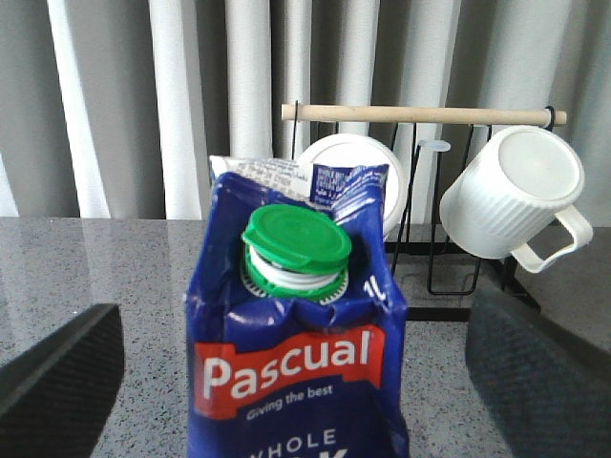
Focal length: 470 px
Give the depth of the spot at (97,426) relative to the camera.
(A) 3.9 cm
(B) 10.2 cm
(C) 6.3 cm
B
I need to know: is the milk at (301,373) over 25 cm from the camera?
(A) Yes
(B) No
B
How far off is the spot at (221,301) from whoever took this picture?
(A) 12.1 cm
(B) 6.1 cm
(C) 4.4 cm
(D) 8.6 cm
A
Find the depth of the spot at (245,36).
(A) 50.2 cm
(B) 97.4 cm
A
In three-dimensional space, how far apart are the spot at (97,426) and the spot at (420,233)?
(A) 78.0 cm
(B) 50.4 cm
B
Okay, the spot at (190,126) versus the spot at (463,206): which one's closer to the camera?
(A) the spot at (463,206)
(B) the spot at (190,126)
A
Give me the direct distance from the spot at (36,122) to the milk at (301,373).
(A) 119.8 cm
(B) 56.7 cm
(C) 253.2 cm
B
